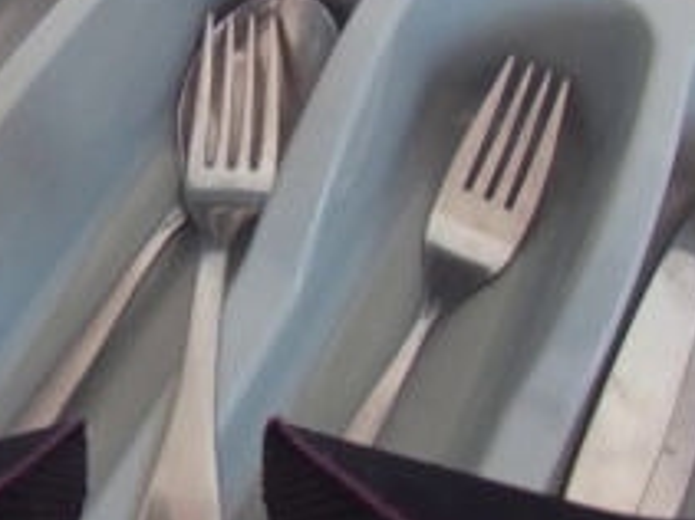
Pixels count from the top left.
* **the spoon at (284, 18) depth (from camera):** 18.6 cm
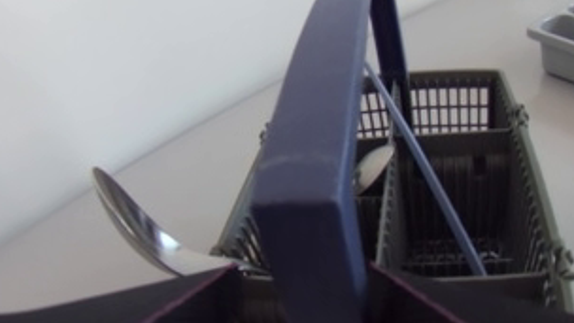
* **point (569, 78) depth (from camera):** 41.5 cm
